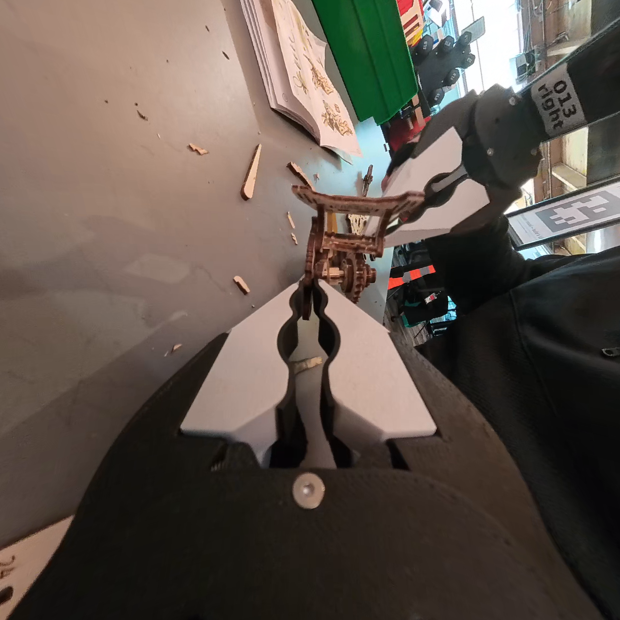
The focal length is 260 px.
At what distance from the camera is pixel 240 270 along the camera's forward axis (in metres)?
0.147

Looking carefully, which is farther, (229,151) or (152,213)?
(229,151)

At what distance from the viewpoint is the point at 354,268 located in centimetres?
14.6

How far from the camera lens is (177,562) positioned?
0.134ft

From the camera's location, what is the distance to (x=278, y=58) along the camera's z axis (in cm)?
22.1

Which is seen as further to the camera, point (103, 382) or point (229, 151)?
point (229, 151)

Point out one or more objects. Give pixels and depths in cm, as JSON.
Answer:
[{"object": "green bin", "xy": [365, 57], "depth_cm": 40.6}, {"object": "grey table", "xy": [100, 168], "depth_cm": 9.7}, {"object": "wooden gear model", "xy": [342, 241], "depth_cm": 14.1}, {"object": "open instruction booklet", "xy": [302, 74], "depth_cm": 23.7}]

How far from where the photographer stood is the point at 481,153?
0.628 ft

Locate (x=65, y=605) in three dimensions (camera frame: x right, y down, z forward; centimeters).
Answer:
(-3.5, 4.2, 3.7)

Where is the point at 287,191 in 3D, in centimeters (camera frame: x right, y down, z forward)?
(-1.8, -9.6, 20.9)

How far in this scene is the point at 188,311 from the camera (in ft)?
0.377

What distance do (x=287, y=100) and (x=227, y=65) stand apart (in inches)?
2.24

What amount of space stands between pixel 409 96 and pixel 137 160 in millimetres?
487

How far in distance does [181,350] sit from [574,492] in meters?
0.261

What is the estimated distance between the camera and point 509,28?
14.641 feet

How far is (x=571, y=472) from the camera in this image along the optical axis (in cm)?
17.8

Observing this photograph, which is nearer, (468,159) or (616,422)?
(616,422)

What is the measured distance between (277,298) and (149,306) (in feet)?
0.165
